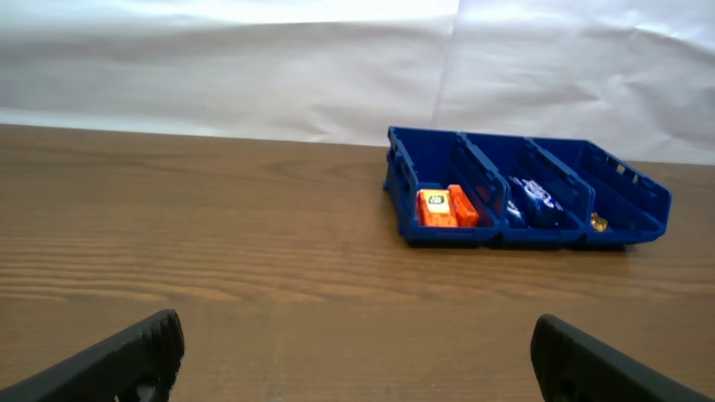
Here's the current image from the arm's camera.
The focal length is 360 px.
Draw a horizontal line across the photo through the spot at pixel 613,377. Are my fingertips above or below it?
Above.
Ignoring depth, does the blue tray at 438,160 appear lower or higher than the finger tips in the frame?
Higher.
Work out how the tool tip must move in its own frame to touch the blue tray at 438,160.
0.097 m to the right / 0.100 m down / 0.413 m forward.
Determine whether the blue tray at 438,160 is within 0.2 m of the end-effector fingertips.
No.
